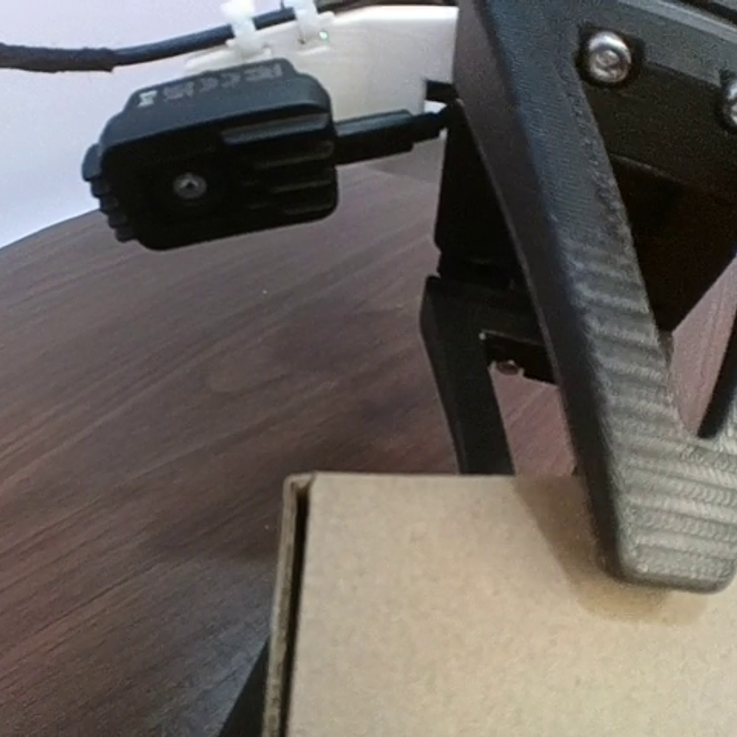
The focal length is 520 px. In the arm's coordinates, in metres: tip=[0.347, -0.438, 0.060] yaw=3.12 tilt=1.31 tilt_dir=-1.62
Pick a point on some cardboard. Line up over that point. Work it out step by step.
Cardboard: pixel (525, 630)
Spot straight below the gripper: (311, 651)
Offset right in the image ≈ 0.020 m
Offset up in the image ≈ -0.016 m (as if seen from straight overhead; perspective puts the point's pixel above the landing spot)
Image right, in the arm's axes = (cos(yaw), sin(yaw)) = (cos(3.12), sin(3.12)) = (-1.000, 0.022)
Image up, in the arm's axes = (-sin(yaw), cos(yaw)) = (-0.022, -1.000)
Move = offset right × image right + offset up × image up = 0.020 × (-1.000, 0.022) + (-0.016) × (-0.022, -1.000) = (-0.020, 0.016) m
Target = tip + move = (0.347, -0.438) + (-0.020, 0.016) = (0.327, -0.422) m
Length of the move = √((-0.020)² + 0.016²) = 0.026 m
Lined up to begin with (within 0.02 m)? 0.026 ≥ 0.02, so no
